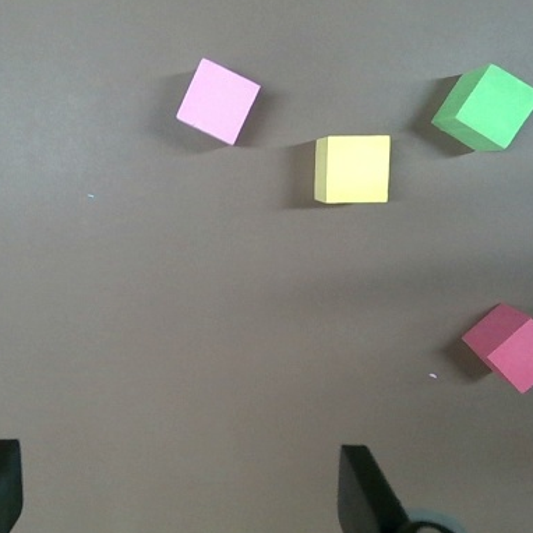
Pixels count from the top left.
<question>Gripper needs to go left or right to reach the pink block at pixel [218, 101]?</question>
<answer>That's right.</answer>
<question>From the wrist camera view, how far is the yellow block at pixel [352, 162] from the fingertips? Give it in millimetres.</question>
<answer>roughly 412 millimeters</answer>
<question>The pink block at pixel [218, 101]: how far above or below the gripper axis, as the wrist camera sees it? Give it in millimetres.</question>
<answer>Just 186 millimeters up.</answer>
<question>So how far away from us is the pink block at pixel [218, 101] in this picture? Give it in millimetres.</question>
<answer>Approximately 502 millimeters.</answer>
